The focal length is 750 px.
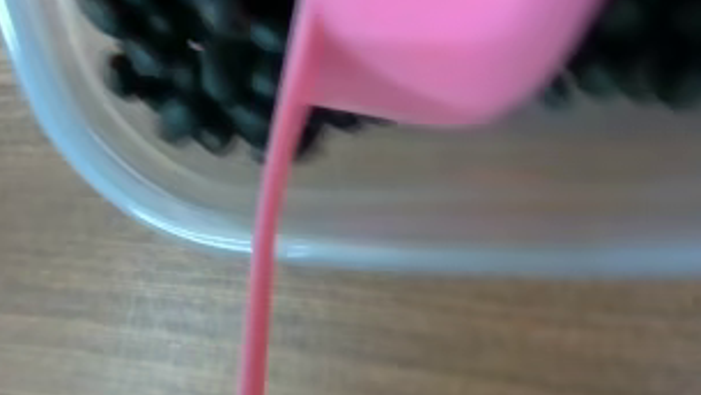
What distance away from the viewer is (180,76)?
0.427ft

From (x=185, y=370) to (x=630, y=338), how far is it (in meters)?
0.133

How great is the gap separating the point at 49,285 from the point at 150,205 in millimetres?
137

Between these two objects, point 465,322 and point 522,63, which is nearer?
point 522,63

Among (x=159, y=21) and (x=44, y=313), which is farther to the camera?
(x=44, y=313)

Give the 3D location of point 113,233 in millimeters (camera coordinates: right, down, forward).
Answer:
(-73, 11, 223)

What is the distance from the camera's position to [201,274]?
22.0cm

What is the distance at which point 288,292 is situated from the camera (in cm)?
21.4

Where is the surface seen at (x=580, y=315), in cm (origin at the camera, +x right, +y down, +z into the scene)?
(5.6, 3.0, 19.3)

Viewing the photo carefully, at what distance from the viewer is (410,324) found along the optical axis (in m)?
0.208

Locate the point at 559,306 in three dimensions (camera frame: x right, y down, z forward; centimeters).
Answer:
(5.1, 2.8, 19.4)

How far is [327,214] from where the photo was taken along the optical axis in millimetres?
122

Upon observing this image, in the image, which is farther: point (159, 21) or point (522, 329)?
point (522, 329)

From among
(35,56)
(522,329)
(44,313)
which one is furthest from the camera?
(44,313)

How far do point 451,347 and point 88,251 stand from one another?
115mm

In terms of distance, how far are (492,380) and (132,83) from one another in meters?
0.130

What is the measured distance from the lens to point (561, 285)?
7.54 inches

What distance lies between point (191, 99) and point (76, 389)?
0.169m

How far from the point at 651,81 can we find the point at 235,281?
0.421 ft

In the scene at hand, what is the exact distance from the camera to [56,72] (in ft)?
0.398

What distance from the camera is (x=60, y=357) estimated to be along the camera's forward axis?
0.253m

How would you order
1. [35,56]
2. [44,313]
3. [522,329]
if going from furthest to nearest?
1. [44,313]
2. [522,329]
3. [35,56]

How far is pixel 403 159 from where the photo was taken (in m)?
0.184
